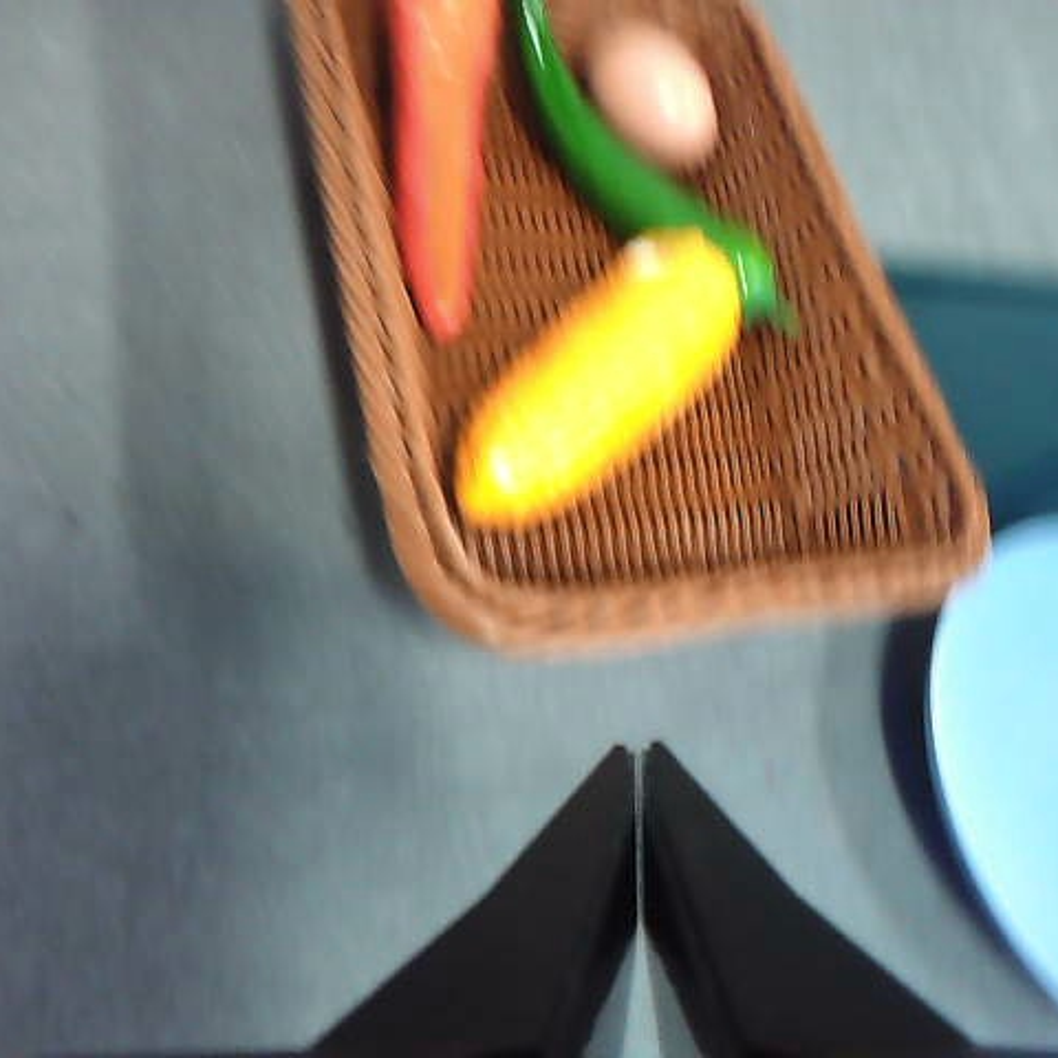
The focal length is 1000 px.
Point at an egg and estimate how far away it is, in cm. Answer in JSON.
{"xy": [655, 91], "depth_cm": 39.9}
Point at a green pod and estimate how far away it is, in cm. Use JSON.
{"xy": [613, 168], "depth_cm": 38.5}
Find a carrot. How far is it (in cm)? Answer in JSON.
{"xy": [444, 133], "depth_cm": 33.9}
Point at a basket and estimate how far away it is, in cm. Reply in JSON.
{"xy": [646, 607], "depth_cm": 26.4}
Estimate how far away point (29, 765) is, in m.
0.254
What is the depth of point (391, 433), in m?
0.261
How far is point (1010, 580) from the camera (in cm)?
39.5
